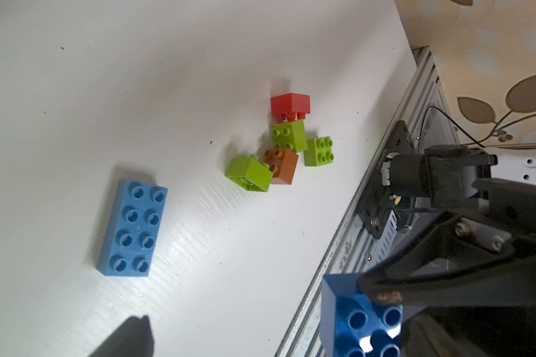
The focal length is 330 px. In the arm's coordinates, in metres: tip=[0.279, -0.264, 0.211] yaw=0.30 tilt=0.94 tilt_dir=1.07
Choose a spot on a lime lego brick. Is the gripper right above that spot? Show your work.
Lime lego brick: pixel (247, 171)
Where the gripper would land: (87, 252)
Error right in the picture ≈ 0.118 m
Error up in the picture ≈ 0.058 m
Picture right, in the arm's axes = (cos(yaw), sin(yaw)) = (cos(0.30), sin(0.30)) = (0.955, 0.296)
Picture up, in the arm's axes = (-sin(yaw), cos(yaw)) = (-0.296, 0.955)
Move = error right · picture right + error up · picture up = 0.118 · (0.955, 0.296) + 0.058 · (-0.296, 0.955) = (0.096, 0.090) m
Target = tip + move = (0.279, -0.264) + (0.096, 0.090) = (0.375, -0.174) m
Length of the move = √(0.096² + 0.090²) = 0.132 m
Lined up (within 0.02 m)? 0.132 ≥ 0.02, so no
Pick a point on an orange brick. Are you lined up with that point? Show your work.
Orange brick: pixel (279, 159)
Where the gripper would land: (87, 252)
Error right in the picture ≈ 0.162 m
Error up in the picture ≈ 0.071 m
Picture right, in the arm's axes = (cos(yaw), sin(yaw)) = (cos(0.30), sin(0.30)) = (0.955, 0.296)
Picture up, in the arm's axes = (-sin(yaw), cos(yaw)) = (-0.296, 0.955)
Move = error right · picture right + error up · picture up = 0.162 · (0.955, 0.296) + 0.071 · (-0.296, 0.955) = (0.134, 0.116) m
Target = tip + move = (0.279, -0.264) + (0.134, 0.116) = (0.413, -0.148) m
Length of the move = √(0.134² + 0.116²) = 0.177 m
Lined up (within 0.02 m)? 0.177 ≥ 0.02, so no
